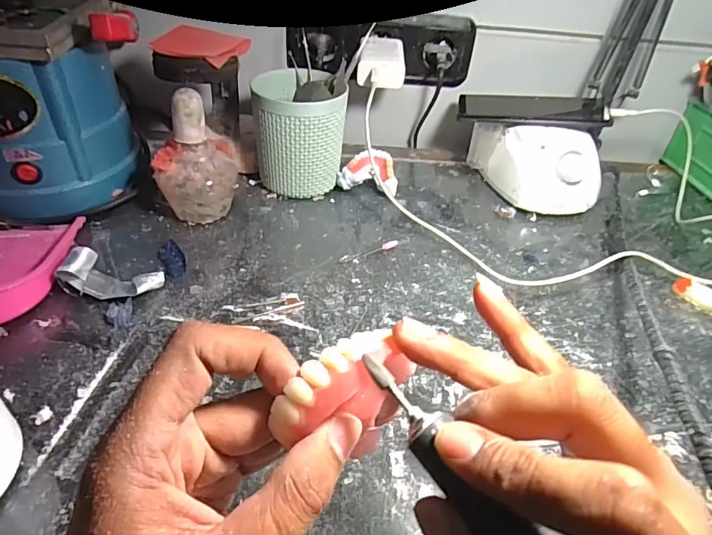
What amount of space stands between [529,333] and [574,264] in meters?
0.31

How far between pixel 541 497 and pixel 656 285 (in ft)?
1.34

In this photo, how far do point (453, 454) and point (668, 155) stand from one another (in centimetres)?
68.8

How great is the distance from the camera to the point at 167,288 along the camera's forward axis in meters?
0.39

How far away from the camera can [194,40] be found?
422 mm

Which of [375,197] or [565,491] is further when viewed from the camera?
[375,197]

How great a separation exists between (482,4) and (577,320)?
6.029ft

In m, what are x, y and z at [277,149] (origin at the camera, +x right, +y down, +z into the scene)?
(-0.078, -0.117, 0.471)

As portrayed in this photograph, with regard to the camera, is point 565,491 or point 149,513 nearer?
point 565,491

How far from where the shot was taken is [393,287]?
0.41 metres

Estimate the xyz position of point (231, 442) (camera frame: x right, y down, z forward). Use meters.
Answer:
(-0.044, 0.062, 0.167)

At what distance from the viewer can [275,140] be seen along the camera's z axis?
0.47m

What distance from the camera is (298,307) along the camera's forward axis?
1.253 feet

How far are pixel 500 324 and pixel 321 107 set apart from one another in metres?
0.33

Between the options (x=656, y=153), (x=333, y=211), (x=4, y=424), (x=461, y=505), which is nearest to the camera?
(x=461, y=505)

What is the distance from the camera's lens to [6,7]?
418 millimetres

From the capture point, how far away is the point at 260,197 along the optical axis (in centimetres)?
50.6

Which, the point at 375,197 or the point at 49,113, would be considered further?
the point at 375,197

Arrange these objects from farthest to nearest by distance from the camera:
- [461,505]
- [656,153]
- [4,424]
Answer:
[656,153] → [4,424] → [461,505]

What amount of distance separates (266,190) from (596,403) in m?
0.43

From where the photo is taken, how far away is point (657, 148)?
659 millimetres

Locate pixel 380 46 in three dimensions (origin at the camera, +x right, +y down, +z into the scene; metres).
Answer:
(0.027, -0.248, 0.534)

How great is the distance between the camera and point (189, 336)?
0.16 meters
